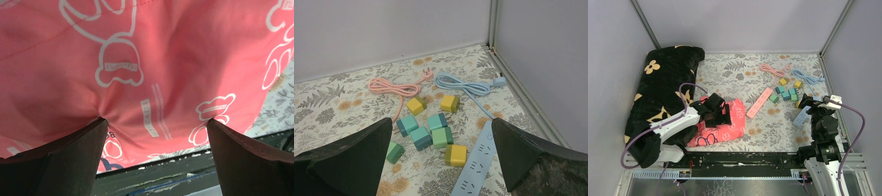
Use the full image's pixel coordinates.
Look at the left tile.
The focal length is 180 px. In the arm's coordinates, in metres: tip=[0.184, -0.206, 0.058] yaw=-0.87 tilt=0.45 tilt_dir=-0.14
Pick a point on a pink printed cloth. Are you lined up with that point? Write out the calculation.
Pink printed cloth: at (170, 61)
Going straight down, the gripper lands at: (157, 122)
Error right in the picture ≈ 0.010 m
Error up in the picture ≈ 0.053 m
Picture right, in the arm's axes = (cos(yaw), sin(yaw)) = (cos(-0.87), sin(-0.87)) = (0.645, -0.764)
Picture up, in the arm's axes = (-sin(yaw), cos(yaw)) = (0.764, 0.645)
Move = error right × picture right + error up × picture up = 0.010 × (0.645, -0.764) + 0.053 × (0.764, 0.645) = (0.047, 0.027) m
New position = tip + move = (0.184, -0.206) + (0.047, 0.027) = (0.231, -0.179) m
Length of the move = √(0.047² + 0.027²) = 0.054 m
Lined up (within 0.02 m)? 0.054 ≥ 0.02, so no
